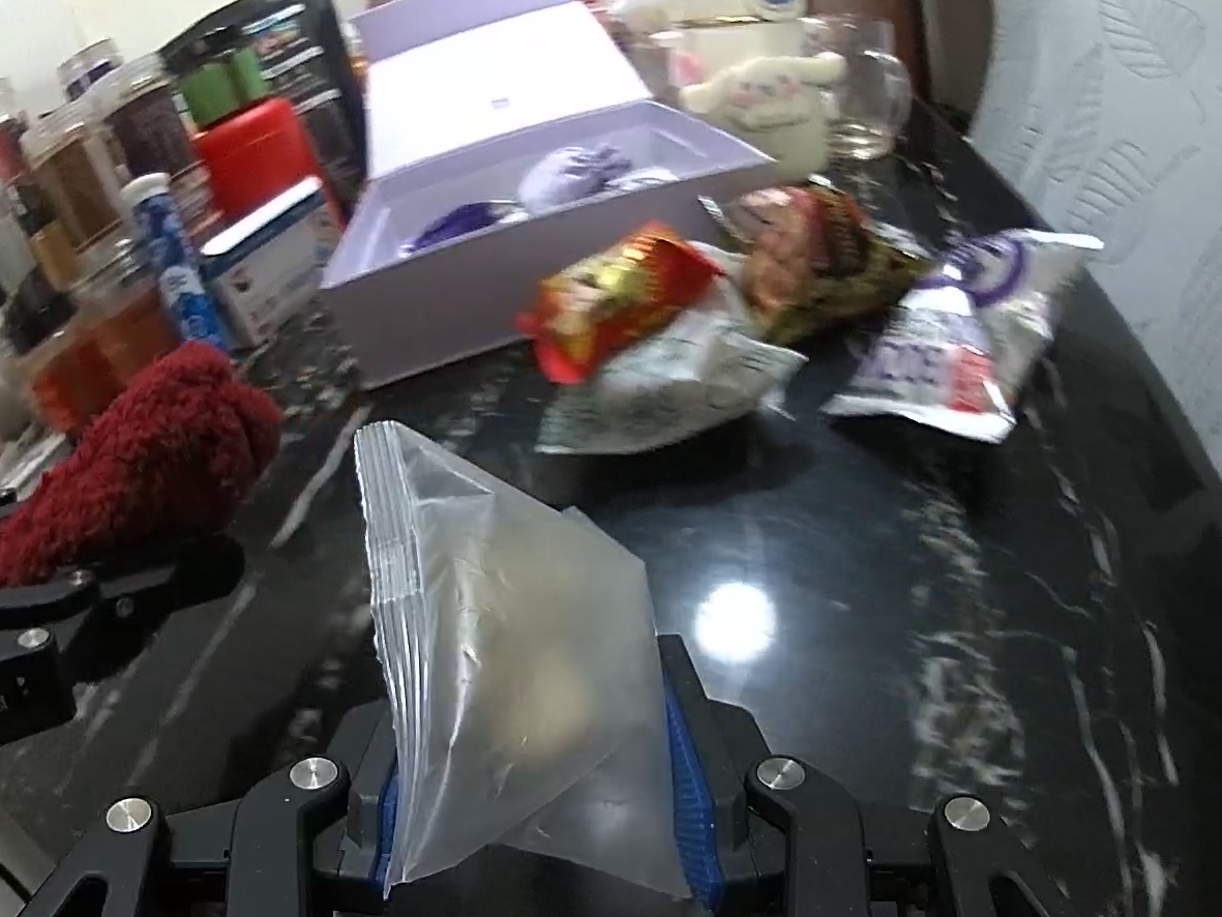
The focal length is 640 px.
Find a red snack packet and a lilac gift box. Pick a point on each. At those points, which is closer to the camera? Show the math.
Red snack packet: at (626, 291), depth: about 19.0 cm
Lilac gift box: at (495, 71), depth: about 46.8 cm
Depths: 19.0 < 46.8
Answer: red snack packet
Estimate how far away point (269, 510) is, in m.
0.259
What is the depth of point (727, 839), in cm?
6.9
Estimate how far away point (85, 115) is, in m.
0.298
